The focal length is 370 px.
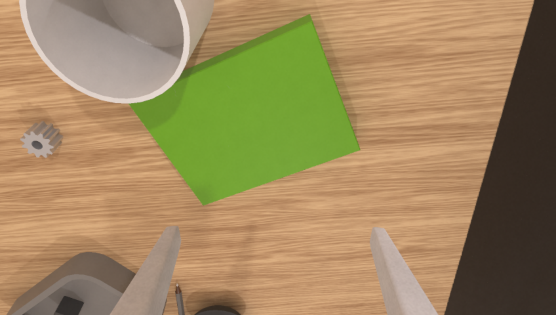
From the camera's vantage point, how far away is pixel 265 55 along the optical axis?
0.895 ft

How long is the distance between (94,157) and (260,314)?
0.29 m

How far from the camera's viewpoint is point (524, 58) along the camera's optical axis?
46.1 cm

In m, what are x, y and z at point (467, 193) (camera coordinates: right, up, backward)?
(0.191, -0.036, -0.376)

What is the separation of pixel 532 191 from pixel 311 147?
0.33 m

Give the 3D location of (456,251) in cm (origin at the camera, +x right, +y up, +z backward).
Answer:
(20.2, -10.6, -42.4)

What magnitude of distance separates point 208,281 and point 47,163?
0.22 m

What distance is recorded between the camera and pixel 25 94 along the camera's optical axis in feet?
1.02

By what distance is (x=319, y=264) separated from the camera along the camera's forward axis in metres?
0.43

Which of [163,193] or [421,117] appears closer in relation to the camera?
[421,117]

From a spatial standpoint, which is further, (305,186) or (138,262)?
(138,262)

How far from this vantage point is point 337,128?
1.010 ft

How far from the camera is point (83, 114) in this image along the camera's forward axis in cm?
32.2

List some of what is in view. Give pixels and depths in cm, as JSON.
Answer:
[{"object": "box", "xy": [252, 114], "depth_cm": 30.0}, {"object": "gear", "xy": [41, 139], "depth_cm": 31.5}, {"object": "tray", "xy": [78, 289], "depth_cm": 45.1}, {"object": "block", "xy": [69, 306], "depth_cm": 45.1}]

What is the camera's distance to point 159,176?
36.0cm

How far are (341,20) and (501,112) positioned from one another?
0.17 metres

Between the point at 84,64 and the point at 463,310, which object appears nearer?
the point at 84,64

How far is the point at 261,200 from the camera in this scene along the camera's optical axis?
37.9cm
